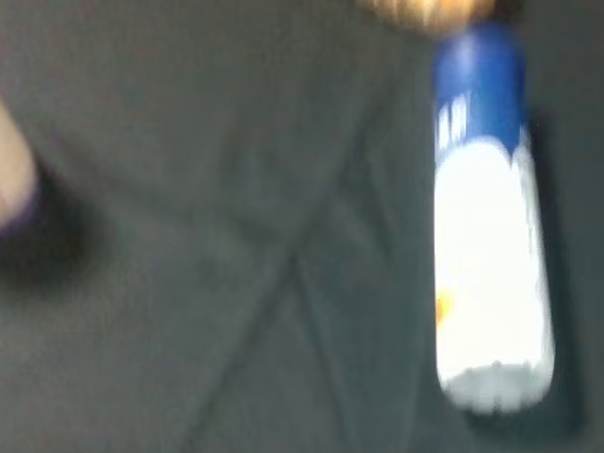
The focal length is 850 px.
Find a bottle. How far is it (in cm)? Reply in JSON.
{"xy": [493, 325], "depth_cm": 33.5}
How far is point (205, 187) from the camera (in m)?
0.461
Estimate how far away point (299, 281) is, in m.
0.422
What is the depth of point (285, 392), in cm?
39.1
